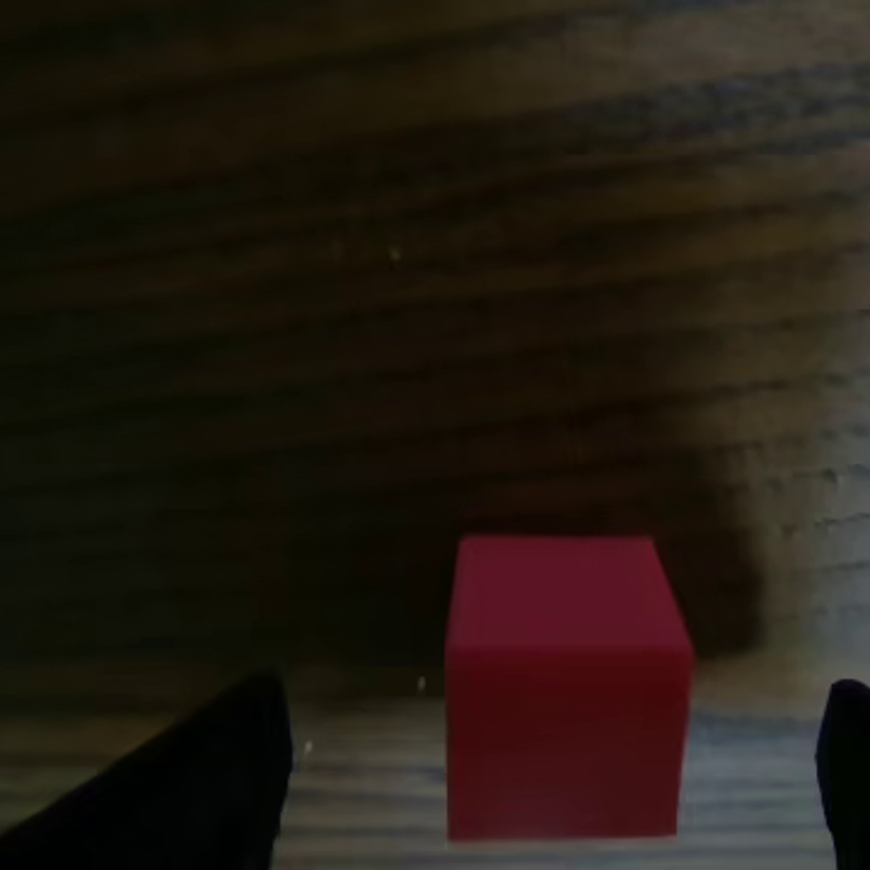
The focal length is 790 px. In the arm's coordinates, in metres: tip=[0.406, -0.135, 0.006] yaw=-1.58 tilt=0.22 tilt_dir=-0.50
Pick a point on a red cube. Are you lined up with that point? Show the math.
Red cube: pixel (566, 689)
Spot straight below the gripper: (545, 726)
Error right in the image: about 0.002 m
Error up in the image: about 0.016 m
Image right, in the arm's axes = (cos(yaw), sin(yaw)) = (cos(-1.58), sin(-1.58)) = (-0.009, -1.000)
Image up, in the arm's axes = (-sin(yaw), cos(yaw)) = (1.000, -0.009)
Move = error right * image right + error up * image up = 0.002 * (-0.009, -1.000) + 0.016 * (1.000, -0.009) = (0.016, -0.002) m
Target = tip + move = (0.406, -0.135) + (0.016, -0.002) = (0.422, -0.137) m
Distance to move = sqrt(0.016^2 + (-0.002)^2) = 0.016 m
Lined up (within 0.02 m)? 0.016 < 0.02, so yes
